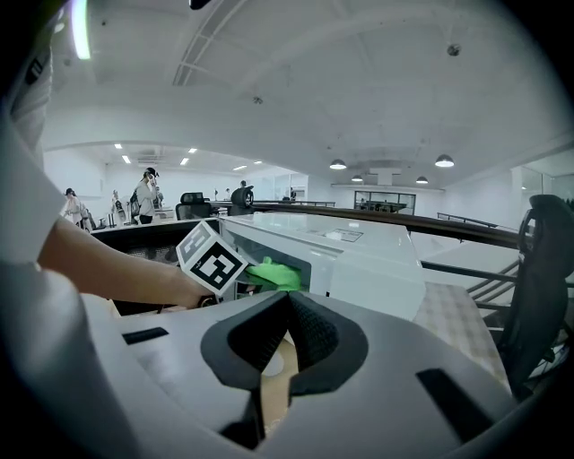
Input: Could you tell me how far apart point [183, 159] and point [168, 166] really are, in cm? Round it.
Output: ~127 centimetres.
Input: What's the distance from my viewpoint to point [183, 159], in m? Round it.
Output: ~5.31 metres.
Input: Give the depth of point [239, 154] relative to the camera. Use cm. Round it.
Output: ~334 centimetres.
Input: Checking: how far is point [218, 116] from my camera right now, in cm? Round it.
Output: ~246 centimetres.
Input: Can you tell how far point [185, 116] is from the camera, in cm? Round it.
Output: ~199 centimetres.
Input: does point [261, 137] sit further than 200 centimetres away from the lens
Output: Yes.
